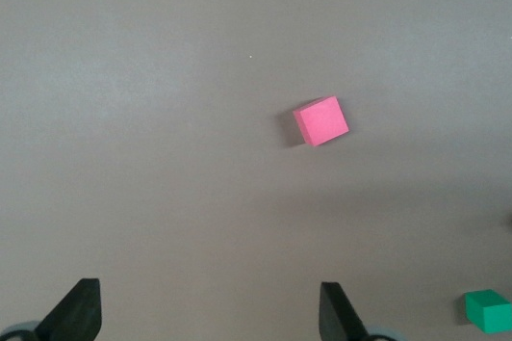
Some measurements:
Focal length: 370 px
If the wrist turned the camera away from the green cube at pixel (488, 309), would it be turning left or right?
Left

To decrease the gap between the green cube at pixel (488, 309) and the pink cube at pixel (320, 118) by moving only the green cube at pixel (488, 309), do I sweep it left or right in the image?
Left

